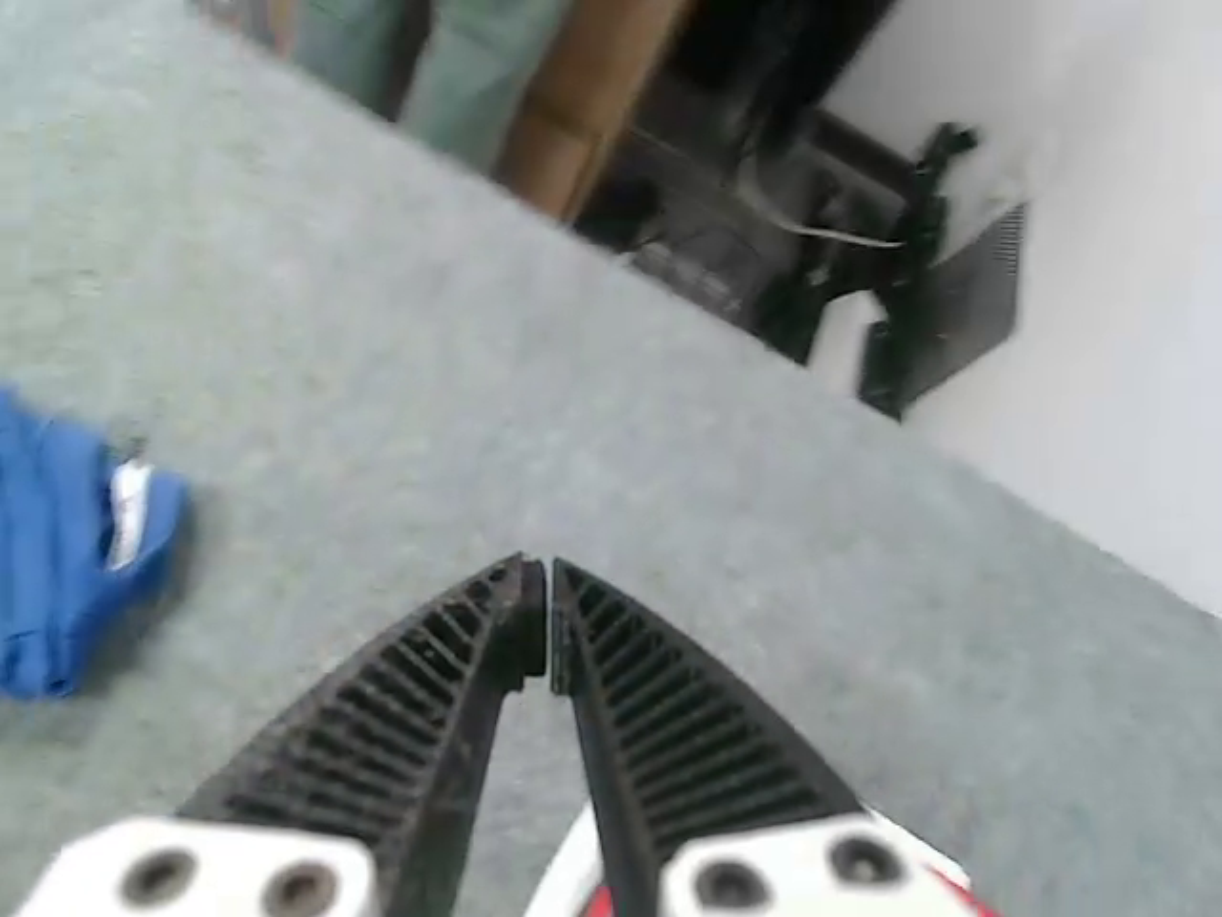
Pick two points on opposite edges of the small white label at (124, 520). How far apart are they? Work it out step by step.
True size ≈ 4.6 cm
Endpoints: (119, 567), (133, 459)
Apparent size = sqrt((133 - 119)^2 + (567 - 459)^2) = 109 px
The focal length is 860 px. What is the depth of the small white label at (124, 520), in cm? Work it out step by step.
Distance = focal length * true size / apparent size = 860 * 4.6 / 109 = 36.3 cm
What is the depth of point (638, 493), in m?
0.428
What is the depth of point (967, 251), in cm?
131.8
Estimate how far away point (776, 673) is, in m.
0.412
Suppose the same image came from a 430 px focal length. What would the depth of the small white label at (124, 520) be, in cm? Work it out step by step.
Distance = focal length * true size / apparent size = 430 * 4.6 / 109 = 18.1 cm
